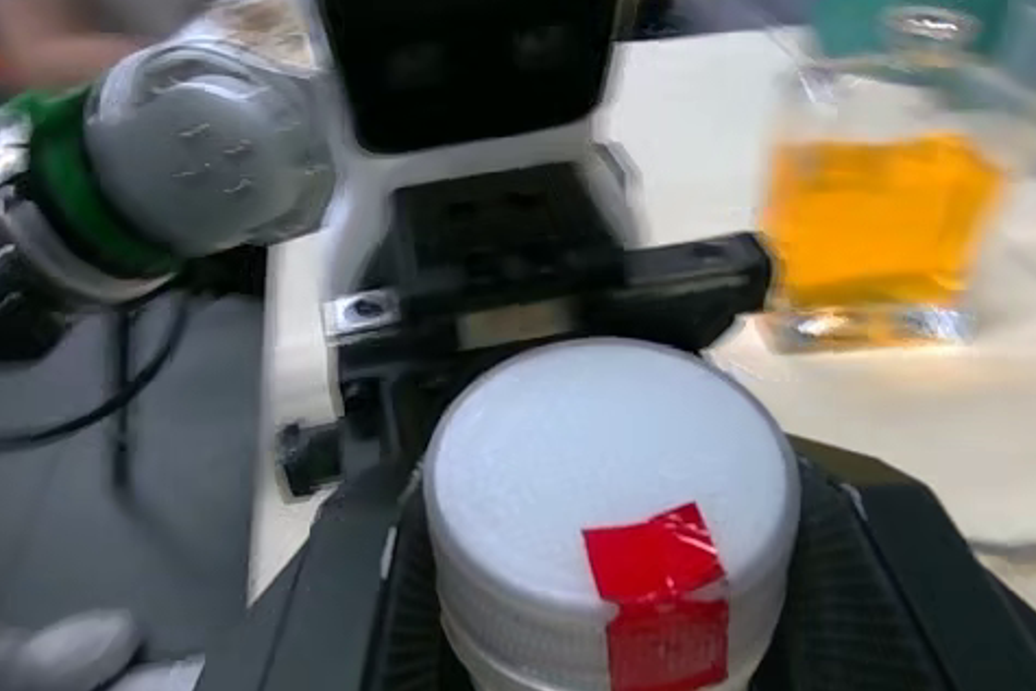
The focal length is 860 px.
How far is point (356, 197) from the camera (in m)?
0.15
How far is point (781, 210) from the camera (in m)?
0.37
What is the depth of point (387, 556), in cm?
7.5
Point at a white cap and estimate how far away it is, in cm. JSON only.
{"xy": [585, 437], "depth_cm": 8.2}
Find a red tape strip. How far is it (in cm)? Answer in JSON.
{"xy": [666, 635], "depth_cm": 7.2}
